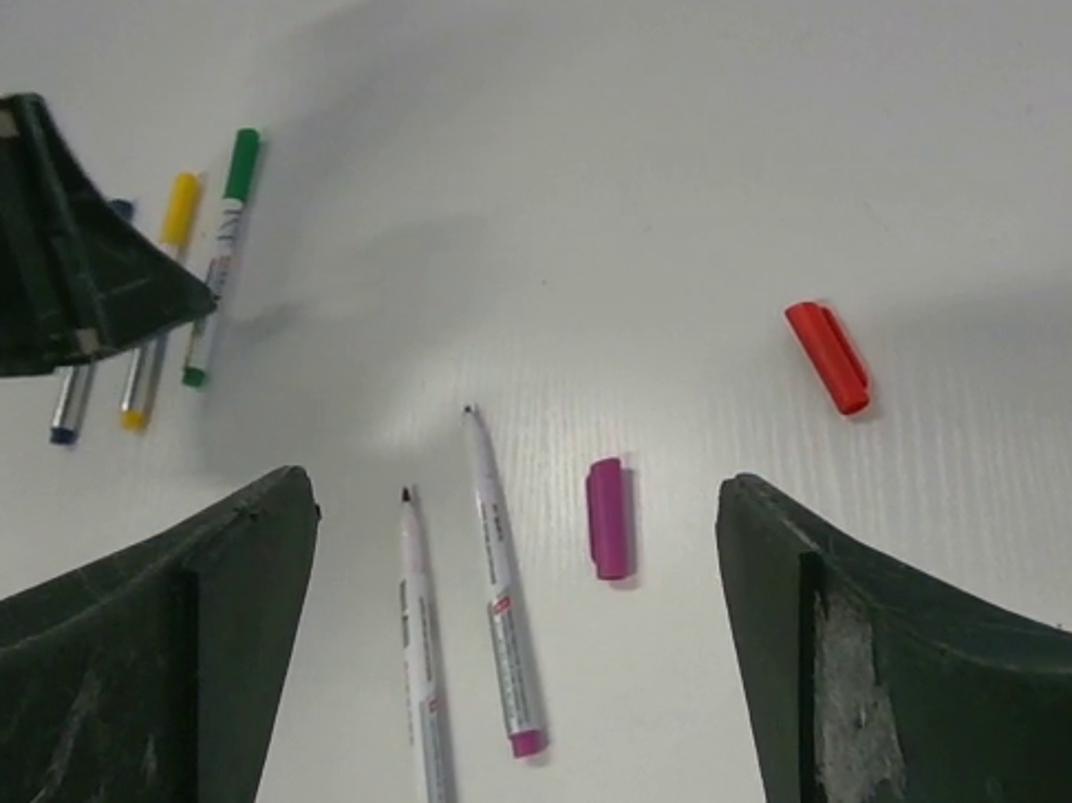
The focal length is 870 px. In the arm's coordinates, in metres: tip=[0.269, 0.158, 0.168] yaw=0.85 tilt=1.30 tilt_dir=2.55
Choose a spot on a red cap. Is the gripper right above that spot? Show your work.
Red cap: pixel (812, 320)
Going straight down, the gripper lands at: (744, 605)
Gap right in the picture: about 0.033 m
Gap up in the picture: about 0.093 m
Picture right, in the arm's axes = (cos(yaw), sin(yaw)) = (cos(0.85), sin(0.85)) = (0.660, 0.751)
Picture up, in the arm's axes = (-sin(yaw), cos(yaw)) = (-0.751, 0.660)
Move = gap right * picture right + gap up * picture up = 0.033 * (0.660, 0.751) + 0.093 * (-0.751, 0.660) = (-0.048, 0.086) m
Goal = tip + move = (0.269, 0.158) + (-0.048, 0.086) = (0.221, 0.244) m
Length of the move = sqrt((-0.048)^2 + 0.086^2) = 0.098 m
Lined up (within 0.02 m)? 0.098 >= 0.02, so no
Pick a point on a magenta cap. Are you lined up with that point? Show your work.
Magenta cap: pixel (607, 501)
Going straight down, the gripper lands at: (744, 605)
Gap right in the picture: about -0.043 m
Gap up in the picture: about 0.037 m
Picture right, in the arm's axes = (cos(yaw), sin(yaw)) = (cos(0.85), sin(0.85)) = (0.660, 0.751)
Picture up, in the arm's axes = (-sin(yaw), cos(yaw)) = (-0.751, 0.660)
Move = gap right * picture right + gap up * picture up = -0.043 * (0.660, 0.751) + 0.037 * (-0.751, 0.660) = (-0.056, -0.008) m
Goal = tip + move = (0.269, 0.158) + (-0.056, -0.008) = (0.213, 0.150) m
Length of the move = sqrt((-0.056)^2 + (-0.008)^2) = 0.057 m
Lined up (within 0.02 m)? 0.057 >= 0.02, so no
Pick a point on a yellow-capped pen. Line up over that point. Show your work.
Yellow-capped pen: pixel (137, 404)
Going straight down, the gripper lands at: (744, 605)
Gap right in the picture: about -0.287 m
Gap up in the picture: about 0.110 m
Picture right, in the arm's axes = (cos(yaw), sin(yaw)) = (cos(0.85), sin(0.85)) = (0.660, 0.751)
Picture up, in the arm's axes = (-sin(yaw), cos(yaw)) = (-0.751, 0.660)
Move = gap right * picture right + gap up * picture up = -0.287 * (0.660, 0.751) + 0.110 * (-0.751, 0.660) = (-0.272, -0.143) m
Goal = tip + move = (0.269, 0.158) + (-0.272, -0.143) = (-0.003, 0.015) m
Length of the move = sqrt((-0.272)^2 + (-0.143)^2) = 0.307 m
Lined up already (within 0.02 m)? 0.307 >= 0.02, so no
